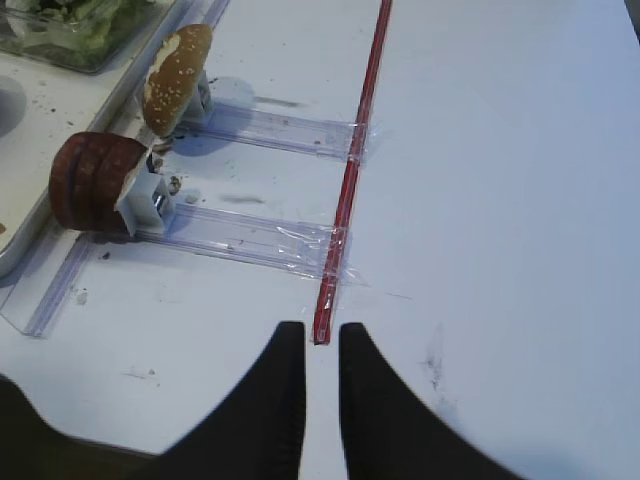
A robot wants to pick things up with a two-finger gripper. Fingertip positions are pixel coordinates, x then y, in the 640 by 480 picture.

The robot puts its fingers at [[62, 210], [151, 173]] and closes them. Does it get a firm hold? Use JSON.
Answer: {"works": false, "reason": "too_narrow"}

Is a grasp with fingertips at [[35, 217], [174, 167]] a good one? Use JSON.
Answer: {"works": true}

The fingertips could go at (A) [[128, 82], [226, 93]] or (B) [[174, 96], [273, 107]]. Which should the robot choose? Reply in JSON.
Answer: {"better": "A", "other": "finger_hits_object"}

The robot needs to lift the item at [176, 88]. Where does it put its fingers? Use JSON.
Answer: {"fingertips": [[141, 75], [223, 90]]}

